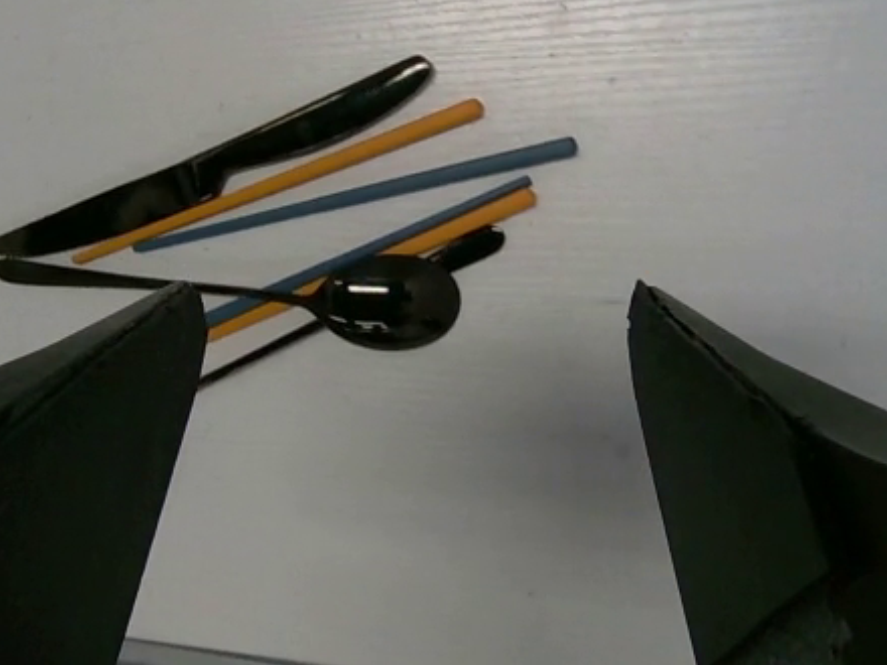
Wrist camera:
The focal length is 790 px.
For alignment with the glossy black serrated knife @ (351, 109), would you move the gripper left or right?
left
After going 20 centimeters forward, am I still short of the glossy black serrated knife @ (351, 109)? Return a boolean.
false
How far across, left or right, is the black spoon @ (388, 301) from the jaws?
left 1.7 centimeters
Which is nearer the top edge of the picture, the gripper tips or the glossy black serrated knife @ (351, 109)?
the glossy black serrated knife @ (351, 109)
